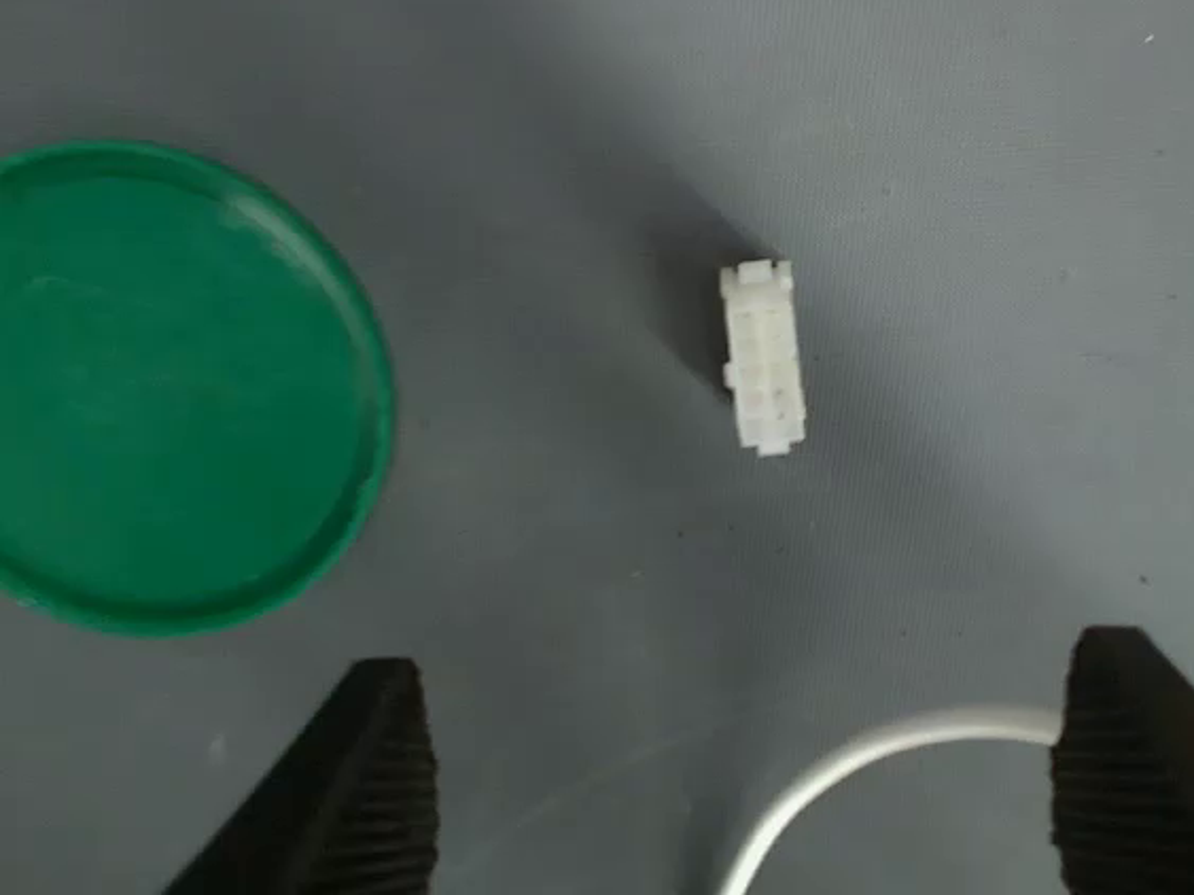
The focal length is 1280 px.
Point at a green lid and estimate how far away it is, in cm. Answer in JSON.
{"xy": [196, 374], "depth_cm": 21.1}
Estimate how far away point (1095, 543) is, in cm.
22.3
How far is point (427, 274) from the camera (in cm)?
21.0
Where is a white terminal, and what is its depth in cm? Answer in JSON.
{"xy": [760, 370], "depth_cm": 19.8}
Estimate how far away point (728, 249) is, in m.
0.21
